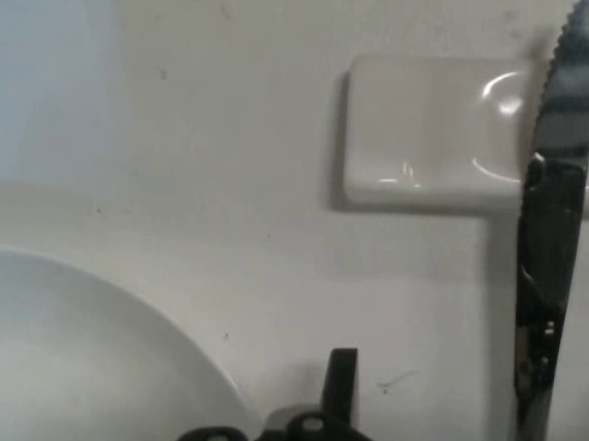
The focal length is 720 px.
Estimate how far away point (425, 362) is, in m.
0.220
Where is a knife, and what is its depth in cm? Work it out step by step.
Pixel: (556, 175)
Endpoints: (520, 218), (579, 227)
Span in pixels = sqrt((579 - 520)**2 + (227 - 218)**2) = 60 px
Real span ~ 1.7 cm
Distance = focal length * real span / span in pixels = 720 * 1.7 / 60 = 20.4 cm
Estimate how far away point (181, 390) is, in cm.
20.7
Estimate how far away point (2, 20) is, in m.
0.225
